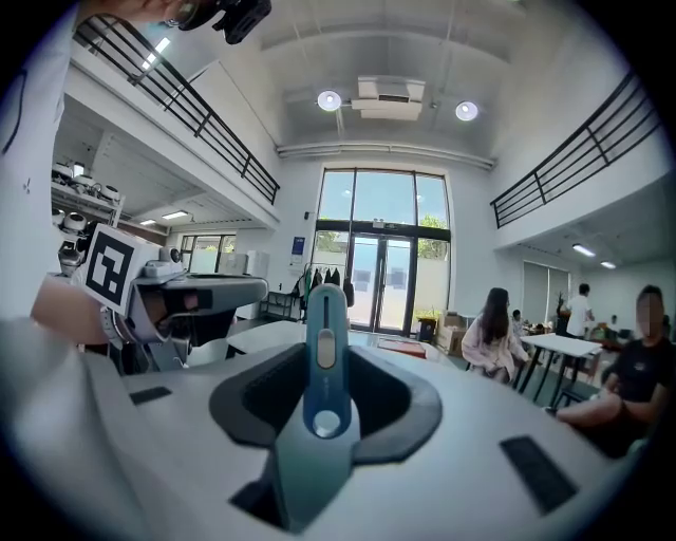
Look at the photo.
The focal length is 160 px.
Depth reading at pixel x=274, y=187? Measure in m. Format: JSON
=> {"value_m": 3.96}
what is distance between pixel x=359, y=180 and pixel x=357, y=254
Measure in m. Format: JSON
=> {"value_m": 2.12}
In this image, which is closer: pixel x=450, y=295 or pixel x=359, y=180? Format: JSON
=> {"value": "pixel x=450, y=295"}
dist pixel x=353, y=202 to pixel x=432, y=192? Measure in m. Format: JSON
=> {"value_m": 2.22}
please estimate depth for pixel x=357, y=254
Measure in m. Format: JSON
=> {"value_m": 3.93}
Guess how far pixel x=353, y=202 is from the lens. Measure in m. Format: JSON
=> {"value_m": 3.99}
